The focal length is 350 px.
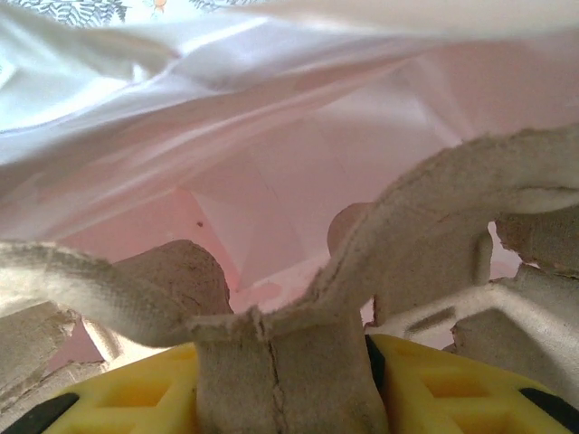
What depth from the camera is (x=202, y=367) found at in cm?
6.5

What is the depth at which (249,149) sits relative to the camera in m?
0.32

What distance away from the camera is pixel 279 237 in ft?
1.06

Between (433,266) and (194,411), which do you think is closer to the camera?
(194,411)

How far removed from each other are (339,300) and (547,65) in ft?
0.99

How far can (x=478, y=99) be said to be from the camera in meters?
0.28

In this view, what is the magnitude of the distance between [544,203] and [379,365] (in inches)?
2.10

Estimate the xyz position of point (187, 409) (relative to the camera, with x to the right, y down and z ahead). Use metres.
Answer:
(-0.018, 0.034, 0.061)

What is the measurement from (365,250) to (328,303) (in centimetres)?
1.2

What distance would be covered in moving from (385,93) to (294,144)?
0.09 m

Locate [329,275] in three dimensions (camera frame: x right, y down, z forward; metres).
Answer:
(0.007, 0.011, 0.069)

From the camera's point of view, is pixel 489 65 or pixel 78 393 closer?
pixel 78 393

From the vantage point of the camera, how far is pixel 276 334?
2.57 inches

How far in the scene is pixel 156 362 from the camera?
7.5cm

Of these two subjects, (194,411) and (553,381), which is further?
(553,381)

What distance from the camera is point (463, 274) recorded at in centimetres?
10.2

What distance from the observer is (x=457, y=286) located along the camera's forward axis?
0.10 m
